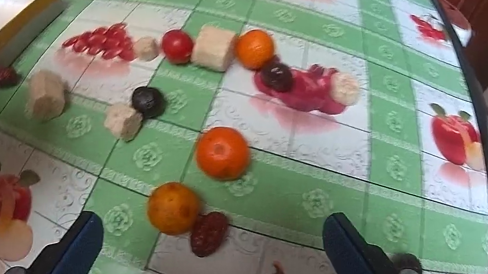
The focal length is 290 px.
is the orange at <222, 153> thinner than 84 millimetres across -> Yes
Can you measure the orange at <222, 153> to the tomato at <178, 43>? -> 108 millimetres
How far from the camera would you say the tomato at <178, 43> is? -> 232 millimetres
